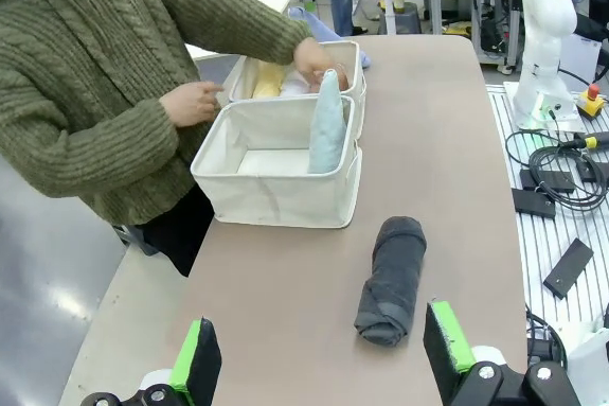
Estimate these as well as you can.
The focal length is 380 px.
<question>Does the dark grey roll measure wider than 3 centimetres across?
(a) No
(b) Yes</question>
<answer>b</answer>
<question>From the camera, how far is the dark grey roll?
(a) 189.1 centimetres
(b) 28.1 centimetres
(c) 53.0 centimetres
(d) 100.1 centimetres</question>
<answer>c</answer>
